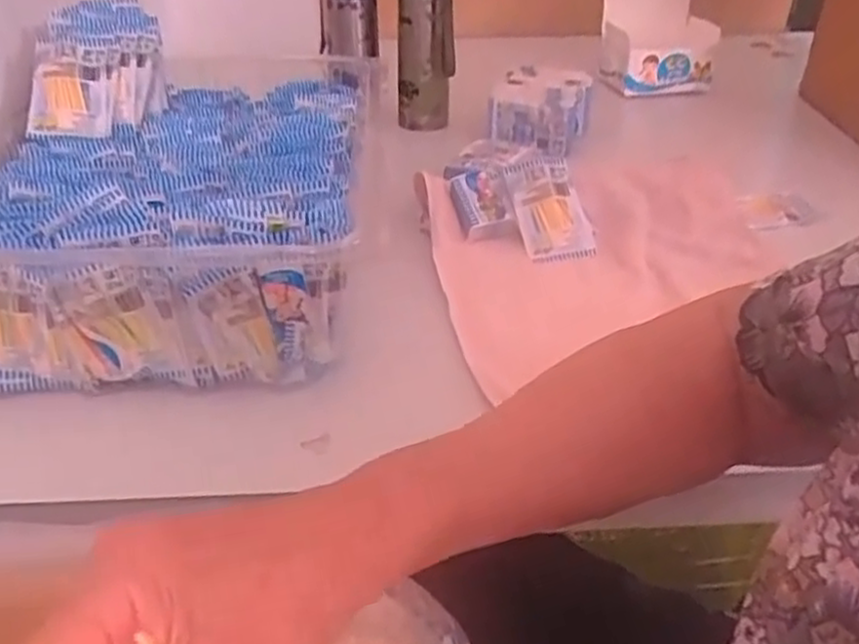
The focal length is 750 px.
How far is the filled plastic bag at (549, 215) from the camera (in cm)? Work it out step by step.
Edge pixels: (532, 158), (566, 258)
Real span ≈ 10.2 cm
Span in the image = √((566 - 532)² + (258 - 158)²) = 106 px
Distance = focal length · real span / span in the image = 750 · 10.2 / 106 = 72.2 cm
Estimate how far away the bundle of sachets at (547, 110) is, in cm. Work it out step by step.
Edge pixels: (489, 109), (588, 109)
Real span ≈ 12.8 cm
Span in the image = 588 - 489 = 99 px
Distance = focal length · real span / span in the image = 750 · 12.8 / 99 = 97.0 cm
